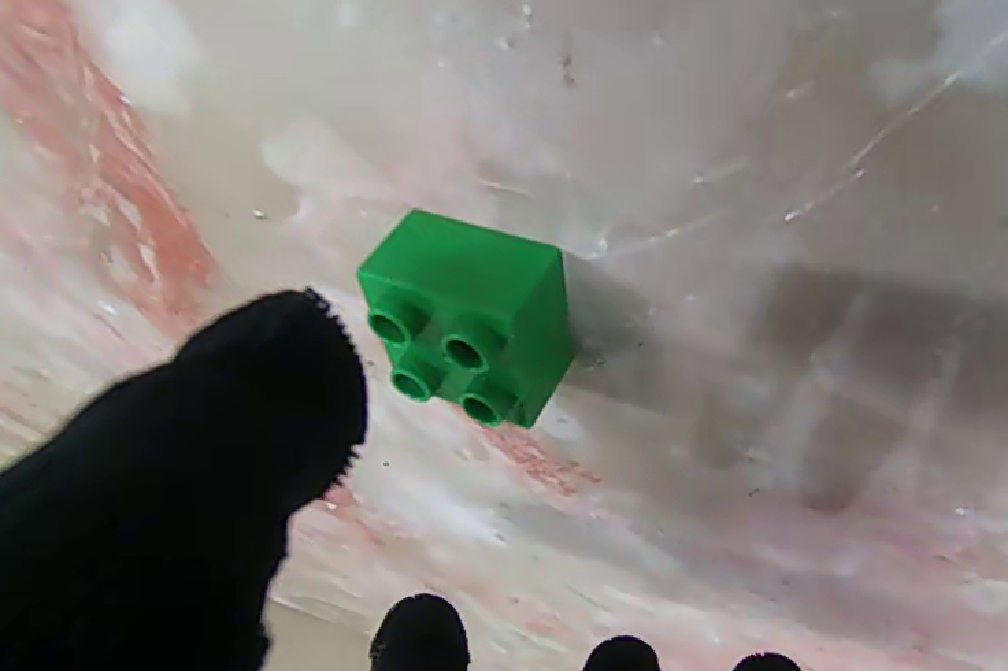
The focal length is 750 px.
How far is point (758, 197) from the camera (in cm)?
11.5
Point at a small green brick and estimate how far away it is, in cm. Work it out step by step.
Location: (462, 282)
Edges: (442, 399), (488, 229)
Apparent size = √((488 - 442)² + (399 - 229)²) = 176 px
Real size ≈ 3.4 cm
Distance = focal length · real size / apparent size = 750 · 3.4 / 176 = 14.5 cm
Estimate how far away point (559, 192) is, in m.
0.130
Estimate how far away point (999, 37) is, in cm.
8.6
